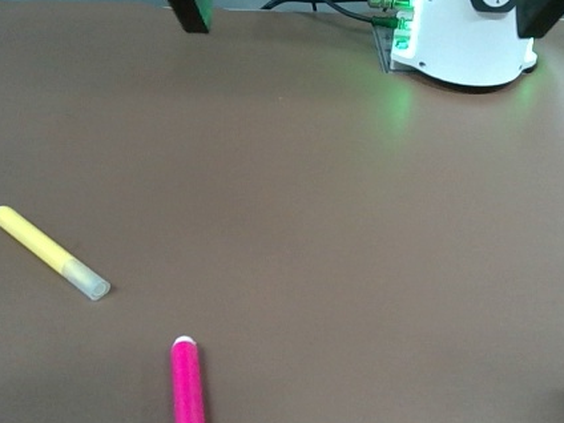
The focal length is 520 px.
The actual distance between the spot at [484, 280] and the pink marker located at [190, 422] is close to 229 millimeters.
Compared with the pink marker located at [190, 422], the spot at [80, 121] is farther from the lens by 247 millimeters.
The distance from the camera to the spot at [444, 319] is 353 millimeters.
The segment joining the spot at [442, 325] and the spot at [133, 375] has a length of 204 millimeters.
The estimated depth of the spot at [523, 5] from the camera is 145 millimeters.
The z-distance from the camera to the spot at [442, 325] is 350 millimeters.
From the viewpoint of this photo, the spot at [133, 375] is 330 millimeters away.
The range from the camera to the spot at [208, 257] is 402 millimeters.
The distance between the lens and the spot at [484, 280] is 378 millimeters.
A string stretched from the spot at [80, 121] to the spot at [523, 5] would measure 486 millimeters.
